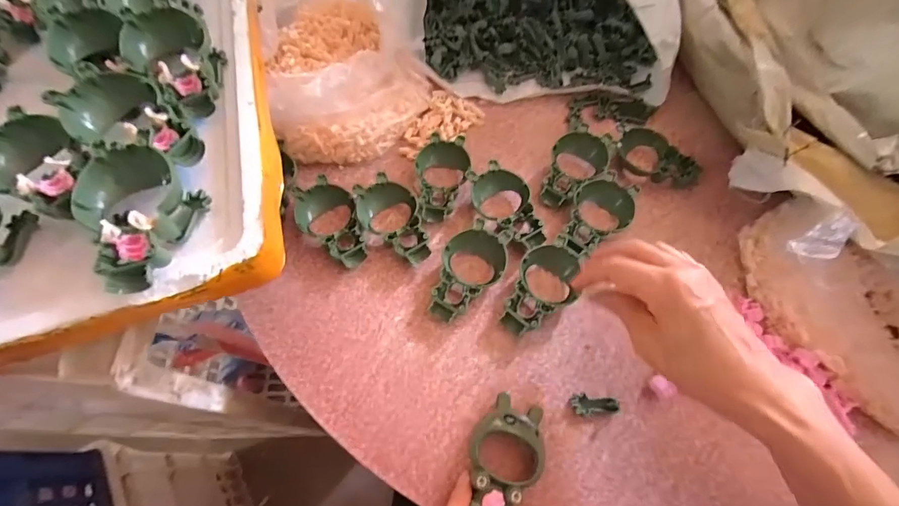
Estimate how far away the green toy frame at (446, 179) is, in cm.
42.4
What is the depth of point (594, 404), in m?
0.328
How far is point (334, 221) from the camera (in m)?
0.388
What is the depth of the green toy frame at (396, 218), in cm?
40.0
